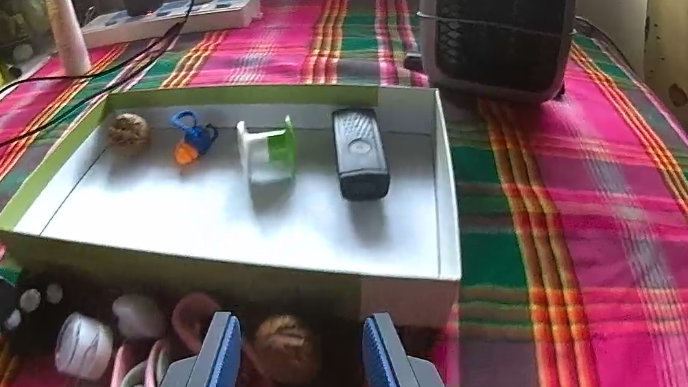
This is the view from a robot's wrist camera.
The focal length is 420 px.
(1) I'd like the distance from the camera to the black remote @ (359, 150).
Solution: Roughly 22.6 cm from the viewpoint.
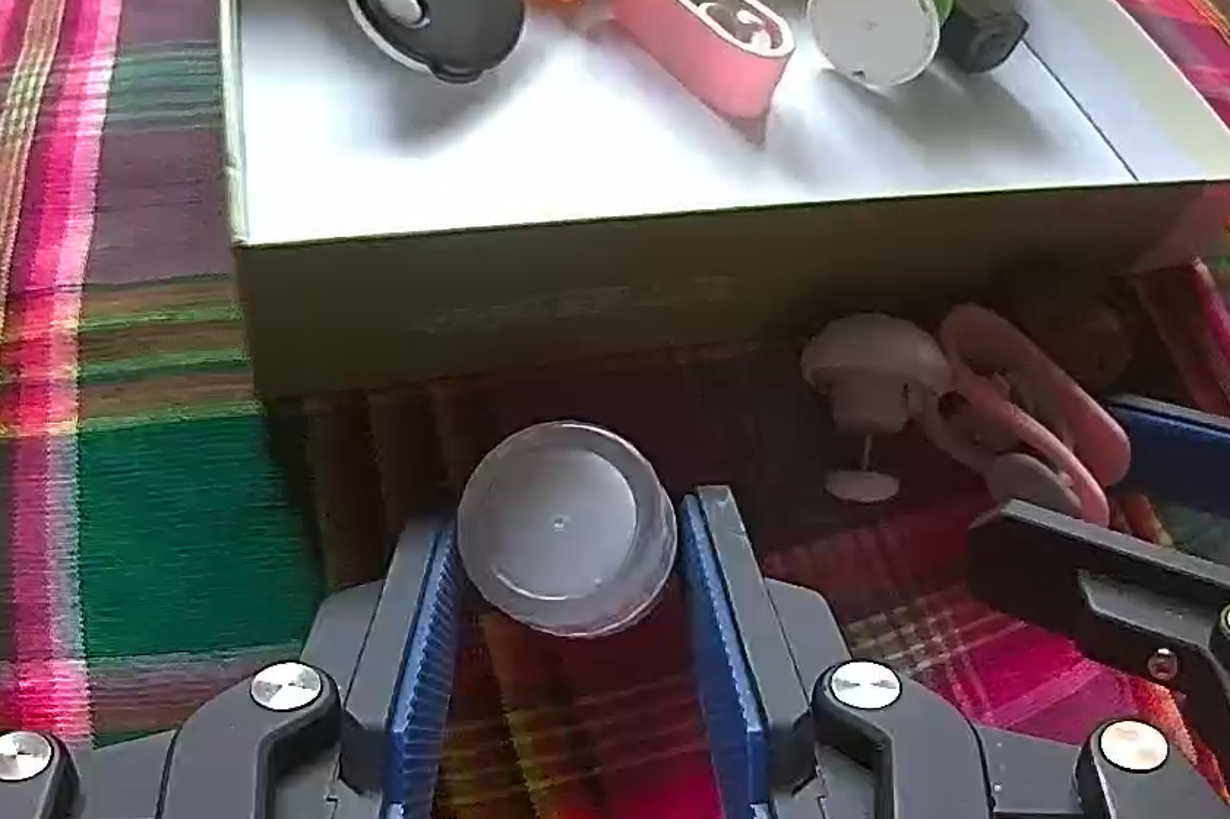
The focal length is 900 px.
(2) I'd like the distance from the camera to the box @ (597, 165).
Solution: Roughly 18.1 cm from the viewpoint.
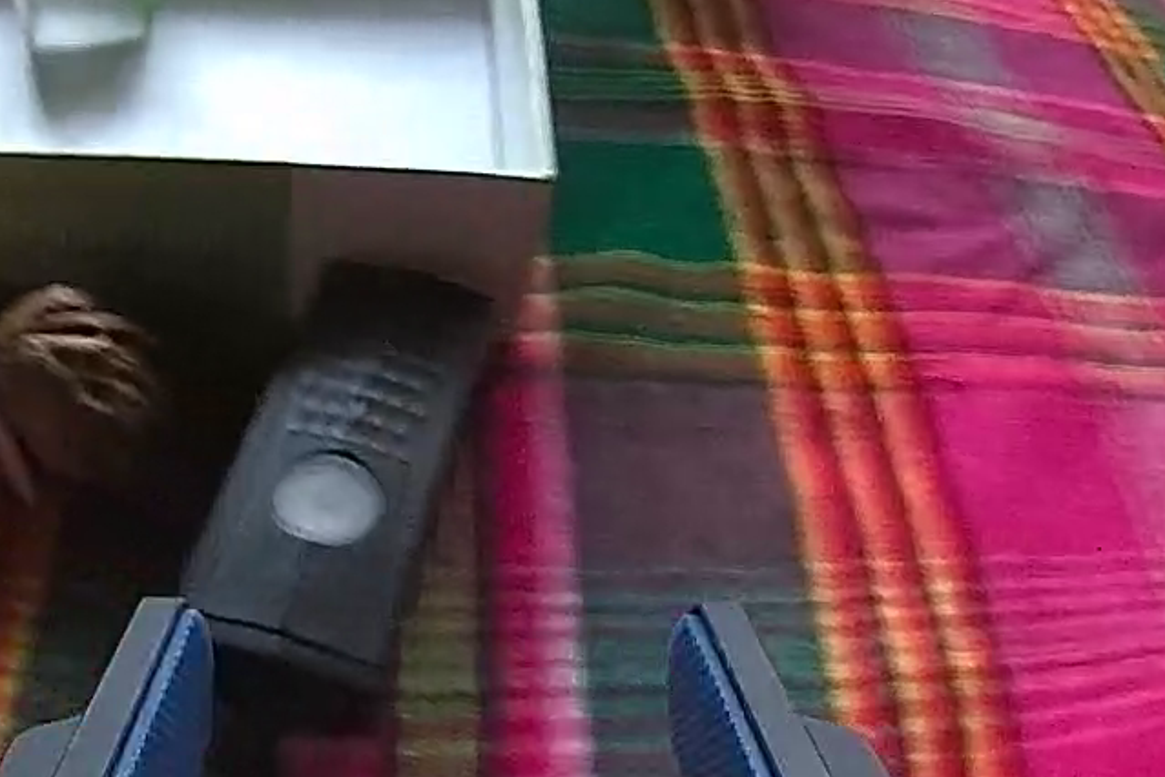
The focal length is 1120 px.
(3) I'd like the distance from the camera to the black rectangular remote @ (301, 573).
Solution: Roughly 13.1 cm from the viewpoint.
